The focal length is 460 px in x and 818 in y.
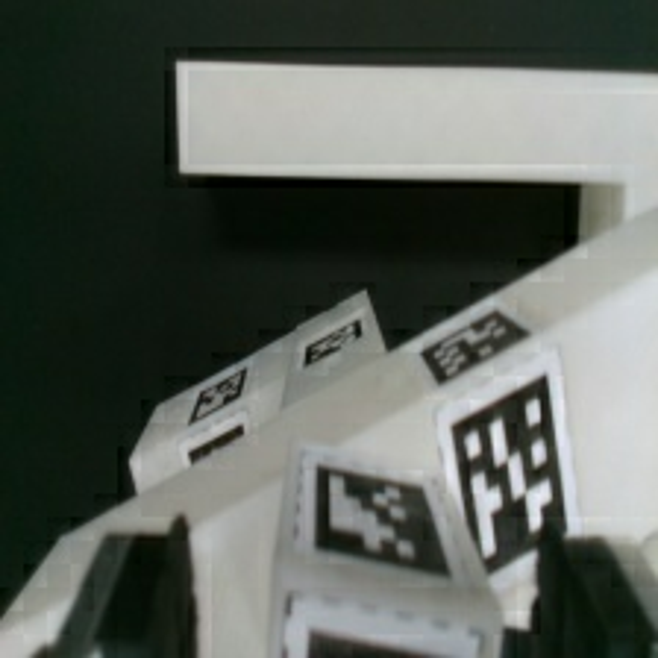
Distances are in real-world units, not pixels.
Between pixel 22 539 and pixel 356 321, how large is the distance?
0.512 feet

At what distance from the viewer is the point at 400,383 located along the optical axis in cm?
10.9

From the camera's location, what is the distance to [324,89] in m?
0.15

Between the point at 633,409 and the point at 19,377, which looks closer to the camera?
the point at 633,409

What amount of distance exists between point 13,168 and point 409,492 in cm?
18.1

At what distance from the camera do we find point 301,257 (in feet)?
0.62

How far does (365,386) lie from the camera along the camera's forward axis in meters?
0.11

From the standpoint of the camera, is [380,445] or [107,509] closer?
[380,445]

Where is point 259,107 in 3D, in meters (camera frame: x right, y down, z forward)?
(-0.025, -0.041, 0.155)

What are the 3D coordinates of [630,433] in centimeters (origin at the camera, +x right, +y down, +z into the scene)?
(6.6, 1.4, 10.3)

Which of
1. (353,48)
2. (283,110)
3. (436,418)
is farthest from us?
(353,48)

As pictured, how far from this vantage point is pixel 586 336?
0.10 m

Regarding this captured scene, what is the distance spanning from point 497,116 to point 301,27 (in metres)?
0.08

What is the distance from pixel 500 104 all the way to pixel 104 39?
5.87 inches

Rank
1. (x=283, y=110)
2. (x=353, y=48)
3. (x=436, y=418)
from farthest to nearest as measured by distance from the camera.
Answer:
(x=353, y=48)
(x=283, y=110)
(x=436, y=418)

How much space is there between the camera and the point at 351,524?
76 millimetres

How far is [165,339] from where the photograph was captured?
193 mm

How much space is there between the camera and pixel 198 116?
156mm

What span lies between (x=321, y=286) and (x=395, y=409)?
0.306 feet

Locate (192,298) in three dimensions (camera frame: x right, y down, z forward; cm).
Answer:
(-5.8, -0.6, 19.1)

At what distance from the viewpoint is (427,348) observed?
0.12 metres

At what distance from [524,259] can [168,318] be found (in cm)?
14.6

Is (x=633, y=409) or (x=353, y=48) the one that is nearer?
(x=633, y=409)
